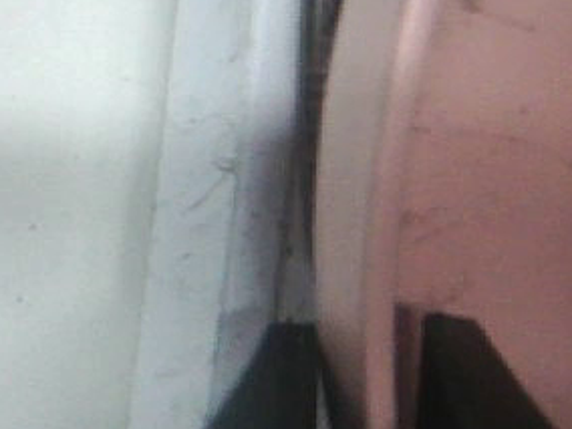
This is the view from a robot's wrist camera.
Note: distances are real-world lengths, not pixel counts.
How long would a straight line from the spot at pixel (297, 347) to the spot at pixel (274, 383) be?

0.9 cm

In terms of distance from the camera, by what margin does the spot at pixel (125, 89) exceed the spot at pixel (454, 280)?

3.9 cm

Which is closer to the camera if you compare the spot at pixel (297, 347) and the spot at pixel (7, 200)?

the spot at pixel (297, 347)

